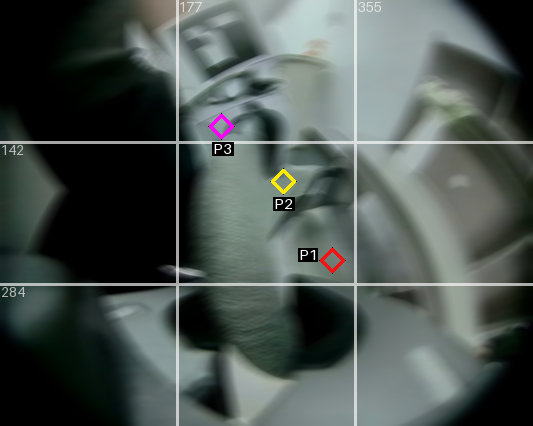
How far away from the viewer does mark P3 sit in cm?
11.9
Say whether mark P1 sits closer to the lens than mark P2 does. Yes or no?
No.
